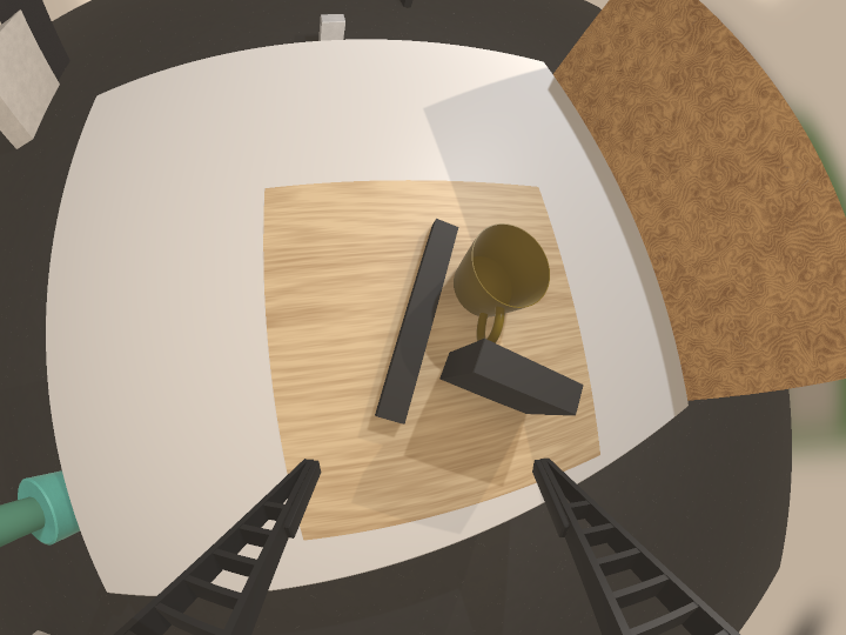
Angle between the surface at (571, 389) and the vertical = 90 deg
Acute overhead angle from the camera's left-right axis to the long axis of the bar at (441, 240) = 74 deg
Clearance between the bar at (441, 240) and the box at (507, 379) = 3 centimeters
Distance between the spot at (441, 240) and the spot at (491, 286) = 8 centimeters
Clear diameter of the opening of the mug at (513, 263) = 9 centimeters
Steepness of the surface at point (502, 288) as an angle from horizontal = 0 deg
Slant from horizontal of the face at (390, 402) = 0 deg
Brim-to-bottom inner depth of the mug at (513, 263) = 7 centimeters
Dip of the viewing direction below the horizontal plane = 70 deg
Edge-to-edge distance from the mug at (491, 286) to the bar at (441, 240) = 1 centimeter
